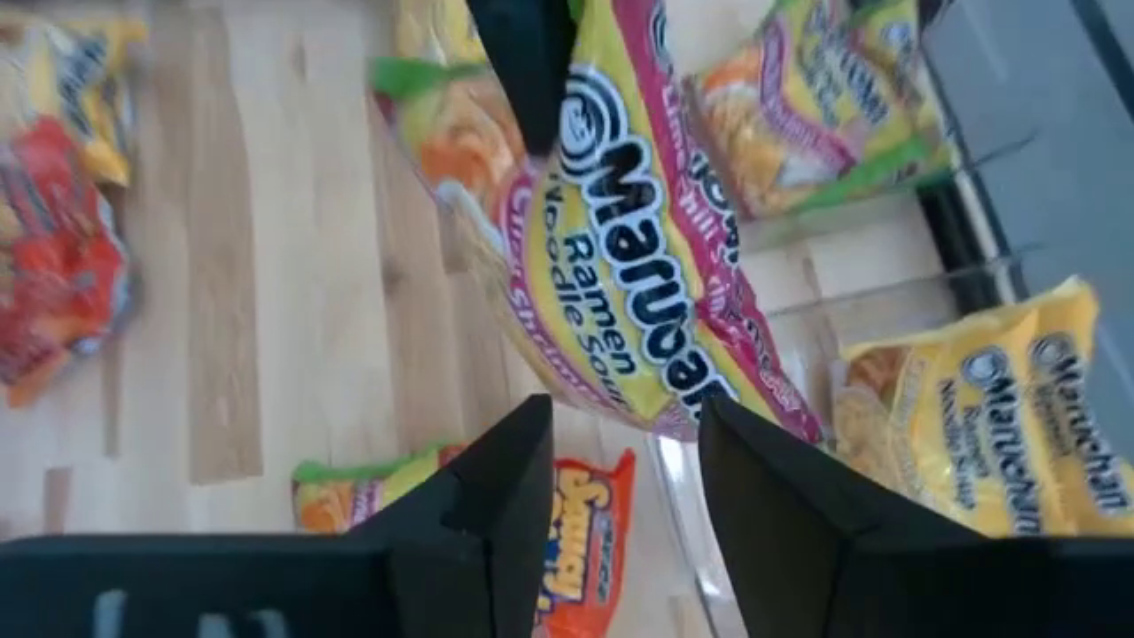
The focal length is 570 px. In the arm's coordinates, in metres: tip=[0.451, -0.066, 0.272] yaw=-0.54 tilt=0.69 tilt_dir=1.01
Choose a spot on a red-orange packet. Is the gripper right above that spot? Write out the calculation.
Red-orange packet: at (580, 587)
Going straight down, the gripper lands at: (582, 487)
Offset right in the image ~ -0.002 m
Offset up in the image ~ -0.054 m
Image right, in the arm's axes = (cos(yaw), sin(yaw)) = (cos(-0.54), sin(-0.54)) = (0.858, -0.514)
Image up, in the arm's axes = (-sin(yaw), cos(yaw)) = (0.514, 0.858)
Move = offset right * image right + offset up * image up = -0.002 * (0.858, -0.514) + (-0.054) * (0.514, 0.858) = (-0.029, -0.045) m
Goal = tip + move = (0.451, -0.066) + (-0.029, -0.045) = (0.422, -0.111) m
Distance to move = sqrt((-0.029)**2 + (-0.045)**2) = 0.054 m
Lined up (within 0.02 m)? 0.054 >= 0.02, so no
